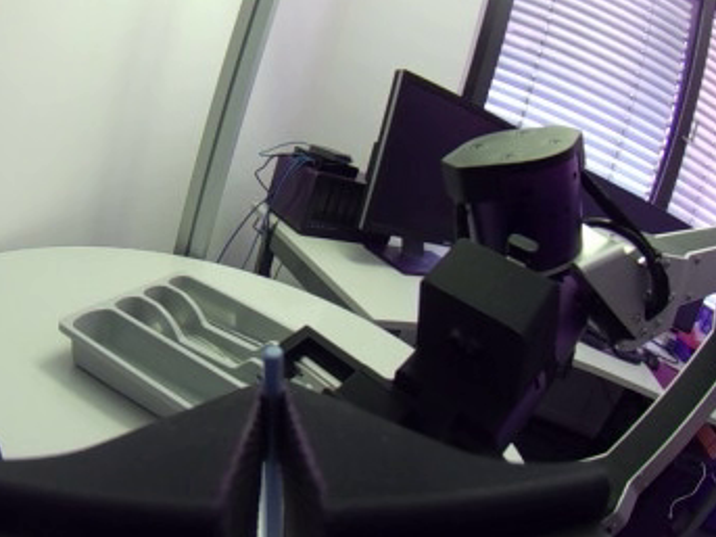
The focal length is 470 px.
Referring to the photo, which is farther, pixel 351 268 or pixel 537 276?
pixel 351 268

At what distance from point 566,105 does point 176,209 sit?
1949 mm

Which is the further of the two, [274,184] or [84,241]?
[274,184]

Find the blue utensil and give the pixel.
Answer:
(274, 502)

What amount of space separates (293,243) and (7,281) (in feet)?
2.690

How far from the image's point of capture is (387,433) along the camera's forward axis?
68mm

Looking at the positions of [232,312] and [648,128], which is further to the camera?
[648,128]

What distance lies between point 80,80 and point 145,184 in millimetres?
378

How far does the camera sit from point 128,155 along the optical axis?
3.214ft

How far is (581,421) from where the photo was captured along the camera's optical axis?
6.880 ft

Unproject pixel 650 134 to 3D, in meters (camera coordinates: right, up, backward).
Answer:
(1.597, 0.688, -2.114)

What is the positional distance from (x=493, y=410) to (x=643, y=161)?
2560 millimetres

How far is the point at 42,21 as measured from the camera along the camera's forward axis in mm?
595

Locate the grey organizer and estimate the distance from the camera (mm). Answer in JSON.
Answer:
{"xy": [178, 324], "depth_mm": 674}

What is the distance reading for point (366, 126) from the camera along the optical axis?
209.8 cm

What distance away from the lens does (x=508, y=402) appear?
16.6cm

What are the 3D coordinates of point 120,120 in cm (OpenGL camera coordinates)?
(-51.0, 33.0, -90.4)

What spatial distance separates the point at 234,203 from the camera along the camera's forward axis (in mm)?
1593

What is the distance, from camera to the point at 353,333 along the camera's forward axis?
89.7cm
